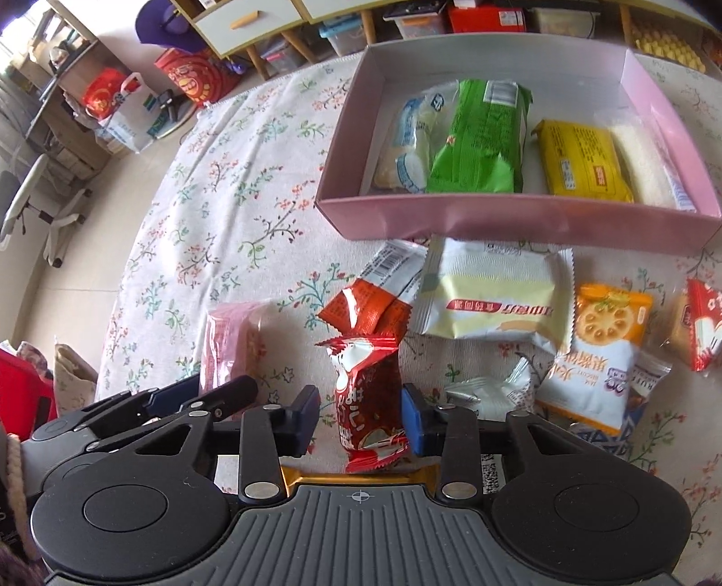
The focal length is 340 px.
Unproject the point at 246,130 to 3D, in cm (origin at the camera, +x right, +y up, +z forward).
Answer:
(-13.4, 20.9, 33.5)

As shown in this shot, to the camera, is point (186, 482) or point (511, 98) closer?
point (186, 482)

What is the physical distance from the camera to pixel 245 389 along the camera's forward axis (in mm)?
184

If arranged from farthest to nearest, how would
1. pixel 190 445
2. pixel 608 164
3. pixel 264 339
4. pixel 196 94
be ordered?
pixel 196 94, pixel 264 339, pixel 608 164, pixel 190 445

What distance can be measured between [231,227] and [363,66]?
184 millimetres

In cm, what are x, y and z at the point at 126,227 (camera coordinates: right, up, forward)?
(-97.0, 34.5, 111.3)

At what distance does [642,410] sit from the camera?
4.62 inches

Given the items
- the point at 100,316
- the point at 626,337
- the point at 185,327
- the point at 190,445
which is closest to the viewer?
the point at 190,445

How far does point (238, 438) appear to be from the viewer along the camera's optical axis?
8.3 centimetres

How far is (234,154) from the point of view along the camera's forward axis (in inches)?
12.80

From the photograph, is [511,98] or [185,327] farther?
[185,327]

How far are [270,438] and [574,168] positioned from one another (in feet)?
0.68

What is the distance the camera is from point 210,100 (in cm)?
113.4

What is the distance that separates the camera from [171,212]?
0.34m

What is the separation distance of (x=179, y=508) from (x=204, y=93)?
1564 mm

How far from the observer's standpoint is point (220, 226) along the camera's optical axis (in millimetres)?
286

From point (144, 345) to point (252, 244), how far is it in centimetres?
15.2

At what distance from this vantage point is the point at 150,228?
345 mm

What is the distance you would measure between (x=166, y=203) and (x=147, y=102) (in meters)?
1.47

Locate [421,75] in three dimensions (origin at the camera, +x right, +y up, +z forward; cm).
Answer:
(5.7, 22.5, 26.1)

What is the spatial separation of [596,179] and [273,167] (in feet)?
0.87

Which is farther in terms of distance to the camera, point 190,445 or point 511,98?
point 511,98

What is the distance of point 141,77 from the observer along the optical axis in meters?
1.06
